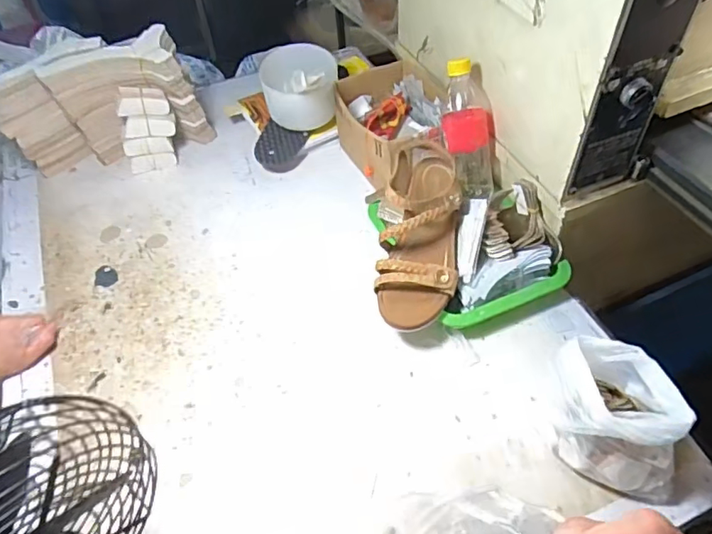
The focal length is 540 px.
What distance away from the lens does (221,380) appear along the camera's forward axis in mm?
677

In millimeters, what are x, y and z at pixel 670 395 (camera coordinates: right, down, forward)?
(306, 125, 530)

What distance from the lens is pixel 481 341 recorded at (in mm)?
685

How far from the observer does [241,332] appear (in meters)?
0.722

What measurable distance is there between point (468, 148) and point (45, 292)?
25.14 inches

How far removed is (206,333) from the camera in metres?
0.724

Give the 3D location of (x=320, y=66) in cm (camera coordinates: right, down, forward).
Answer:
(-5.8, -32.7, 88.5)

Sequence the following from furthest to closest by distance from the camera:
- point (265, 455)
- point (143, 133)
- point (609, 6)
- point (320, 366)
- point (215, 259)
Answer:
point (143, 133) > point (215, 259) > point (320, 366) > point (265, 455) > point (609, 6)

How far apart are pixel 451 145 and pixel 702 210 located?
317 millimetres

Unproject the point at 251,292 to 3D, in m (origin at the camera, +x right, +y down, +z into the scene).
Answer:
(-0.147, 0.036, 0.764)

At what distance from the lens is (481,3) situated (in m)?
0.692

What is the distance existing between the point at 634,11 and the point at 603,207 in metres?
0.483

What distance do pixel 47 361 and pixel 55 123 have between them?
44.8 cm

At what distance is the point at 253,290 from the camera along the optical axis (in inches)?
30.22

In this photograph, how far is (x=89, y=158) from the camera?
3.207ft

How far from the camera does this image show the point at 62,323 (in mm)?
745

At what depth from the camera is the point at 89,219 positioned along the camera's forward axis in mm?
874

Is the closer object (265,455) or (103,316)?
(265,455)

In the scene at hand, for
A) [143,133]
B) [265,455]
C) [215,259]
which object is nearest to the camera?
[265,455]

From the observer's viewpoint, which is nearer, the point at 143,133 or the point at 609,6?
the point at 609,6

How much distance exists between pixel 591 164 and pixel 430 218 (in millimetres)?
200

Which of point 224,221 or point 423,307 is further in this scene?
point 224,221

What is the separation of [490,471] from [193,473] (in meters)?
0.325
